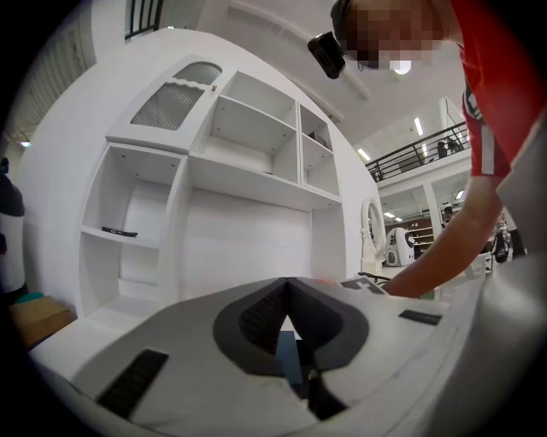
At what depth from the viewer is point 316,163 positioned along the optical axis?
2.431 ft

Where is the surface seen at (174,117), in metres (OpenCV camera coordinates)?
(-0.303, -0.300, 0.265)

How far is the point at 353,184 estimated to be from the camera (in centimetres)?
122.7

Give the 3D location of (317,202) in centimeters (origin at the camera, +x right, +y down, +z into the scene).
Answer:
(19.7, -7.1, 59.9)

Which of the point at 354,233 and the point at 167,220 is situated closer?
the point at 167,220

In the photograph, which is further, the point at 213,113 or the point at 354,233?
the point at 354,233

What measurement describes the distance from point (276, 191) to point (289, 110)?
55.8 cm

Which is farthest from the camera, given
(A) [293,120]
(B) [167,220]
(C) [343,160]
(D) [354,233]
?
(C) [343,160]

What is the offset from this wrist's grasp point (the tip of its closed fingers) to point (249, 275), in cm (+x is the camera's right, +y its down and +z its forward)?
(-12.4, 20.3, 42.6)

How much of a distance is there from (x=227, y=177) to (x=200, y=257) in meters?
0.326

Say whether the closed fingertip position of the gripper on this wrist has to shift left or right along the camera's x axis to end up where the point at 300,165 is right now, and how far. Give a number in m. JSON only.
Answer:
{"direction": "right", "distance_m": 0.089}

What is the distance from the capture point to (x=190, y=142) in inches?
11.12

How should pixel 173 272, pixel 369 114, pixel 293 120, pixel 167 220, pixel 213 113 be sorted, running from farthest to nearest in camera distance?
1. pixel 369 114
2. pixel 293 120
3. pixel 213 113
4. pixel 173 272
5. pixel 167 220

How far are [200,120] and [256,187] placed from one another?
0.293 metres

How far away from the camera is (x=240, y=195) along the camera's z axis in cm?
56.1

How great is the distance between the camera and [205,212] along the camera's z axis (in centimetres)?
48.9

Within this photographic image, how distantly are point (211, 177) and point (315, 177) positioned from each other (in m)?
0.596

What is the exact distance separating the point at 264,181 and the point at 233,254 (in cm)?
32.8

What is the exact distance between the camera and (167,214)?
25.0cm

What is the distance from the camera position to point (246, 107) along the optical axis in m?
0.417

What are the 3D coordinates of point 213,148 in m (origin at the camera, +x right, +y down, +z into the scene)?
(-0.302, -0.334, 0.538)

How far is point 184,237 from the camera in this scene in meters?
0.426

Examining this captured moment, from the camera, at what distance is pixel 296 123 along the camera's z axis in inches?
21.49

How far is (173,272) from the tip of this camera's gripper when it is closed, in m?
0.388

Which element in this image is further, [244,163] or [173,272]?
[244,163]

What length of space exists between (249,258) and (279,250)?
0.528 ft

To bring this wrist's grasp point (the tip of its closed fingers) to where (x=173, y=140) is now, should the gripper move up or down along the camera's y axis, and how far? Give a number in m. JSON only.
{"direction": "up", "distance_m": 0.259}
